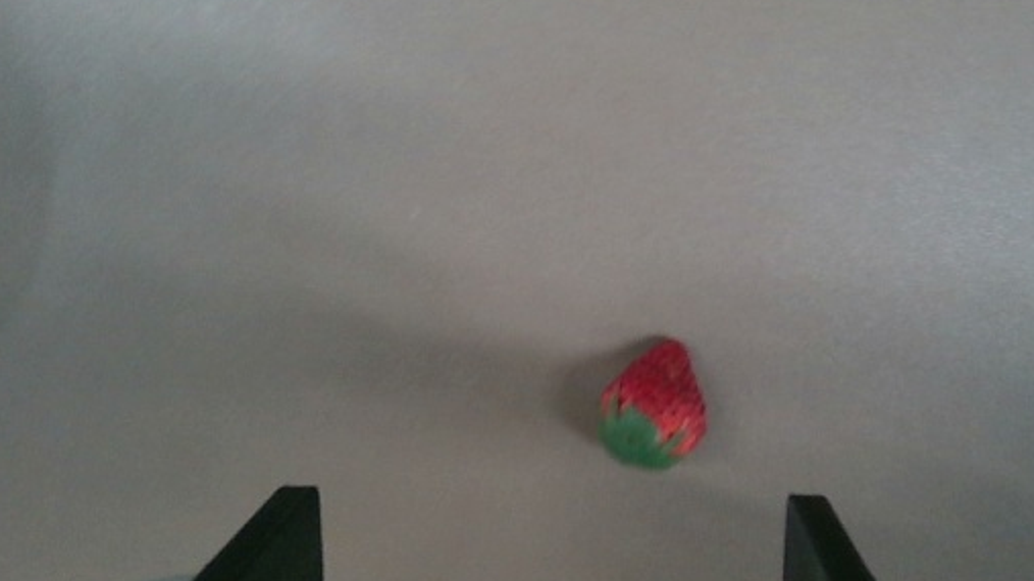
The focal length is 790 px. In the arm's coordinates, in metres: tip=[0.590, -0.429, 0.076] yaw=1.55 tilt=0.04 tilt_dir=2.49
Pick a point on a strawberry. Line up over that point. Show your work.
Strawberry: pixel (651, 404)
Going straight down, the gripper lands at: (565, 426)
Error right in the image ≈ 0.025 m
Error up in the image ≈ 0.015 m
Image right, in the arm's axes = (cos(yaw), sin(yaw)) = (cos(1.55), sin(1.55)) = (0.021, 1.000)
Image up, in the arm's axes = (-sin(yaw), cos(yaw)) = (-1.000, 0.021)
Move = error right · image right + error up · image up = 0.025 · (0.021, 1.000) + 0.015 · (-1.000, 0.021) = (-0.014, 0.025) m
New position = tip + move = (0.590, -0.429) + (-0.014, 0.025) = (0.576, -0.404) m
Length of the move = √((-0.014)² + 0.025²) = 0.029 m
Lined up before moving (within 0.02 m)? 0.029 ≥ 0.02, so no
